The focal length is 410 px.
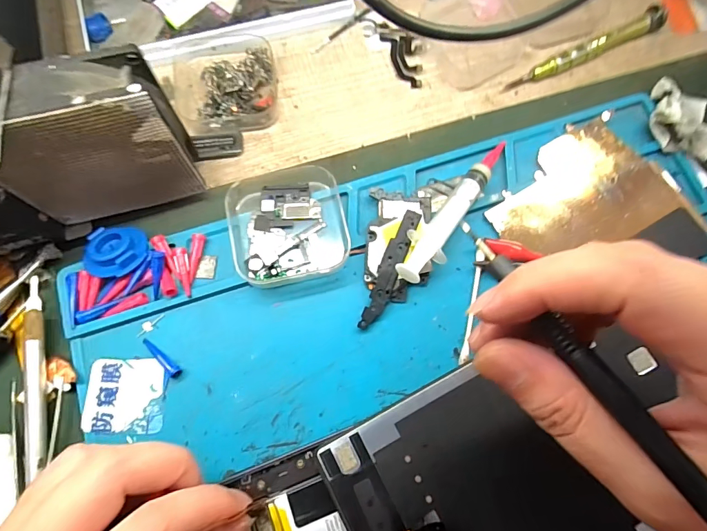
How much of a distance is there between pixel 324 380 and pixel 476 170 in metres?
0.148

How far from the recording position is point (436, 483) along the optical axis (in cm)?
19.3

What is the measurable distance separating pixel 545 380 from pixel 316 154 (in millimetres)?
194

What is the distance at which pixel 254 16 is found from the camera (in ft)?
0.933

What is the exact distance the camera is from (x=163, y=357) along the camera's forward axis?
21.9 cm

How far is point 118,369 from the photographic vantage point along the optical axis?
217 millimetres

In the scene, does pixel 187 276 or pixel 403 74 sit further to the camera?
pixel 403 74

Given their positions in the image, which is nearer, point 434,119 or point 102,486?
point 102,486

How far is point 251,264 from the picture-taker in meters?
0.230

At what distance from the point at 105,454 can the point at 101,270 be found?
0.347 ft

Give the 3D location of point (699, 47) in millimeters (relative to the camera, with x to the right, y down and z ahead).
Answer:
(243, -152, 282)

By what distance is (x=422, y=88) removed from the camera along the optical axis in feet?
0.904

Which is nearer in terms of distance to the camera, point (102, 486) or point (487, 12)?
point (102, 486)

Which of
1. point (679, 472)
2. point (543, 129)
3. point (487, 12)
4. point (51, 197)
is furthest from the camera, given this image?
point (487, 12)

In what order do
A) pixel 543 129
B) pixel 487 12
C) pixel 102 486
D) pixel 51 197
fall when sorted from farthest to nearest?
pixel 487 12 > pixel 543 129 > pixel 51 197 > pixel 102 486

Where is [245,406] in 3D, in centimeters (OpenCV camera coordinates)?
(-5.6, 7.4, 21.4)

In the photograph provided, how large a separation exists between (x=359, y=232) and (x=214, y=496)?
14.7 cm

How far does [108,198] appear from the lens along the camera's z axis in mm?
219

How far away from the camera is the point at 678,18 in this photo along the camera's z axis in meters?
0.294

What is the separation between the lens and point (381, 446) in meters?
0.198

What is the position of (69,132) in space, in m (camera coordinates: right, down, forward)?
(-0.117, -0.055, 0.172)

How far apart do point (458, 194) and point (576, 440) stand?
150mm

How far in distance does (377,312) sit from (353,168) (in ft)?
0.306
